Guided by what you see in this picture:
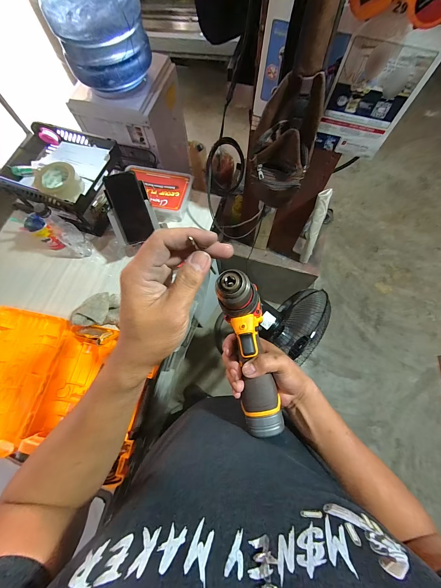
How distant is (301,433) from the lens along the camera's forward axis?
1.171ft

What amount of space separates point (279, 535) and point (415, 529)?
0.222 m

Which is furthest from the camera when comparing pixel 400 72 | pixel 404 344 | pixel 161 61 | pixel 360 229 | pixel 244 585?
pixel 360 229

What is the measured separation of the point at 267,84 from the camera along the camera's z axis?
1.675 ft

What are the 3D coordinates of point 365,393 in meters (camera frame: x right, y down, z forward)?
(0.862, 0.590, 1.419)

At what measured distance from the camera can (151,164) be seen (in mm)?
957

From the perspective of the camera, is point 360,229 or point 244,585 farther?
point 360,229

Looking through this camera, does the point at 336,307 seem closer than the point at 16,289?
No

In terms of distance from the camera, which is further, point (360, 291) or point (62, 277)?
point (360, 291)

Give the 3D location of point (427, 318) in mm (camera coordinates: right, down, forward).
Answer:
(1357, 163, 1569)

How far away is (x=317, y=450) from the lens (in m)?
0.343

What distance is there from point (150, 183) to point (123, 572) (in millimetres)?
834

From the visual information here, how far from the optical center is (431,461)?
4.248 feet

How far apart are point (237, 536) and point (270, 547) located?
0.089ft

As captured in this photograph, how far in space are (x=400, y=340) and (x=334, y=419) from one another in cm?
138.8

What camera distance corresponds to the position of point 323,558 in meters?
0.180

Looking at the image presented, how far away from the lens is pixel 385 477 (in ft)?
1.055

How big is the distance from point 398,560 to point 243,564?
0.391 ft

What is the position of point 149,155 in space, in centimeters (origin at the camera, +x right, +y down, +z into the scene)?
(-27.8, -54.1, 93.5)

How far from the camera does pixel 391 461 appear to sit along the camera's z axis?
4.132 ft

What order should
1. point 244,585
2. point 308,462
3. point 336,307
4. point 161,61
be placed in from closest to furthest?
point 244,585, point 308,462, point 161,61, point 336,307

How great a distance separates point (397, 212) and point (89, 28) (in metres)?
2.021

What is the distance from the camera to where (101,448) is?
10.54 inches
